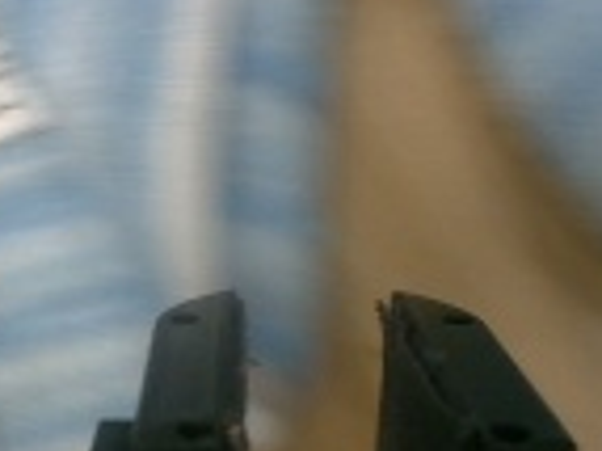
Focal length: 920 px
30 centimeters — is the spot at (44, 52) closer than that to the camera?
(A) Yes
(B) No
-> (A)
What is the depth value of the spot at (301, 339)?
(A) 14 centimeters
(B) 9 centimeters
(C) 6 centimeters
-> (A)
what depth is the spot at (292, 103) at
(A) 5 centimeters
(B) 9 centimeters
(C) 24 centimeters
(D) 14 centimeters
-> (D)
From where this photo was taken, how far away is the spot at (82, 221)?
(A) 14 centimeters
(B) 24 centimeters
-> (A)
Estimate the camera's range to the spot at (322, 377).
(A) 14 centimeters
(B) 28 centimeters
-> (A)
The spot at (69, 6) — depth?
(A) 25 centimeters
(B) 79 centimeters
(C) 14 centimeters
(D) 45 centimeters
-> (C)
